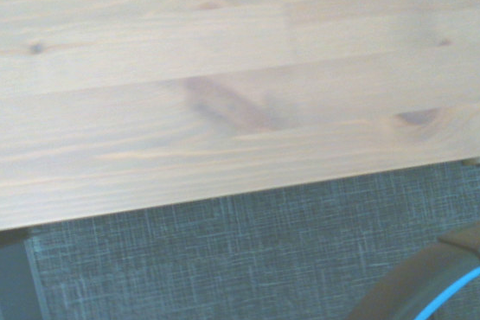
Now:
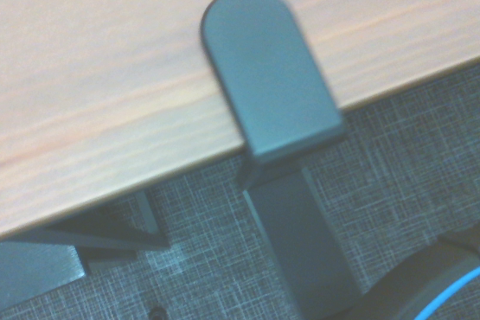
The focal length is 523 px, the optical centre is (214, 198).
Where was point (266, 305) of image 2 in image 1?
[103, 305]
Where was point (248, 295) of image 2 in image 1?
[89, 293]
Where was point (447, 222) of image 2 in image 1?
[270, 259]
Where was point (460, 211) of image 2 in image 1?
[283, 252]
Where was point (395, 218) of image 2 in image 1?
[229, 248]
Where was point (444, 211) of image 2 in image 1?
[269, 250]
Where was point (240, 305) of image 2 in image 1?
[79, 301]
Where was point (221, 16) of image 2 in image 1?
out of view
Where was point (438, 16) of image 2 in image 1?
[80, 189]
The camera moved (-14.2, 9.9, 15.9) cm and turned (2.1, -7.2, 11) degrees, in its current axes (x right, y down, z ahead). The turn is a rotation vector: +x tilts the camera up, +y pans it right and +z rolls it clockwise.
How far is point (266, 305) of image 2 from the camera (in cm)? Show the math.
Match in image 1: (103, 305)
Lens distortion: small
Corrected for the turn = (103, 305) rotated by (-2.1, 7.2, -11) degrees = (193, 336)
Disparity in x = 193 - 266 = -73 px
Pixels from centre = 193 - 214 = -21 px
Depth = (focal length * move right - pixels from centre * move ahead) / disparity = (523 * (-14.2) - (-21) * 15.9) / (-73) = (-7426.6 - (-333.9)) / (-73) = -7092.7 / (-73) = 97.2 cm
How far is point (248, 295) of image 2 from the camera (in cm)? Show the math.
Match in image 1: (89, 293)
Lens distortion: small
Corrected for the turn = (89, 293) rotated by (-2.1, 7.2, -11) degrees = (178, 326)
Disparity in x = 178 - 248 = -70 px
Pixels from centre = 178 - 214 = -36 px
Depth = (focal length * move right - pixels from centre * move ahead) / disparity = (523 * (-14.2) - (-36) * 15.9) / (-70) = (-7426.6 - (-572.4)) / (-70) = -6854.2 / (-70) = 97.9 cm
